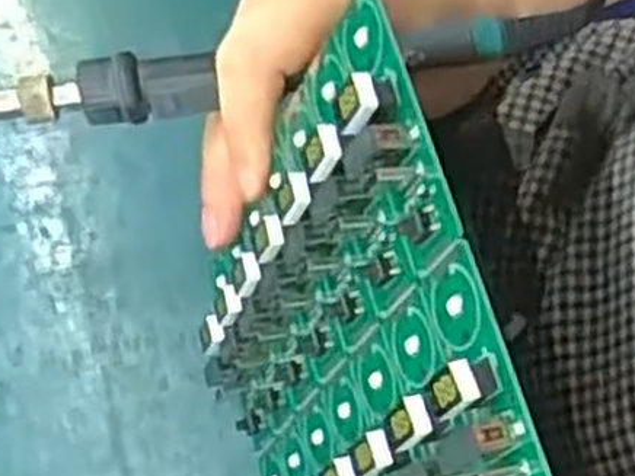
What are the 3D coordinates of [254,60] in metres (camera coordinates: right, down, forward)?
(-0.016, -0.047, 0.298)

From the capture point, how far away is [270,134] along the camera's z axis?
0.995 feet

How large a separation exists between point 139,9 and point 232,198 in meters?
0.124

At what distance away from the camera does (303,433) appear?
307 mm

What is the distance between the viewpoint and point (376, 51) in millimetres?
250

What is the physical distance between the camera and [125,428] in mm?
361

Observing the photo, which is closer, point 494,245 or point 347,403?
point 347,403

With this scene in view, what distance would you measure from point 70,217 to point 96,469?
0.088 metres

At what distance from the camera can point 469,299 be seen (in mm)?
224

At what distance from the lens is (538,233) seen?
0.434 m

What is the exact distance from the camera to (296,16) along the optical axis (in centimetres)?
29.9

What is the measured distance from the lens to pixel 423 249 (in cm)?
23.6

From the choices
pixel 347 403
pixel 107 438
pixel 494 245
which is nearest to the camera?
pixel 347 403

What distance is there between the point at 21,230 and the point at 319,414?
0.479 ft

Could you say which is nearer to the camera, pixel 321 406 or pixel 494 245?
pixel 321 406

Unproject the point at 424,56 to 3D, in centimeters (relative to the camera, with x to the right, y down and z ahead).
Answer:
(3.1, -5.2, 31.1)

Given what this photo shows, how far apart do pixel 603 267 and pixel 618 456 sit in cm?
7.6

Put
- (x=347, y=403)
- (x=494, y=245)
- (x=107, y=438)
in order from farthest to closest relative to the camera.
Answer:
(x=494, y=245)
(x=107, y=438)
(x=347, y=403)

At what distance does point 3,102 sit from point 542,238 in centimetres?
21.6

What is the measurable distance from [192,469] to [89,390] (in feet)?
0.145

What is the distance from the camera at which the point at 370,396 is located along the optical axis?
0.865 feet

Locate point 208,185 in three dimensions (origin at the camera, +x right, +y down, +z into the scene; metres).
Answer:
(-0.031, -0.015, 0.330)
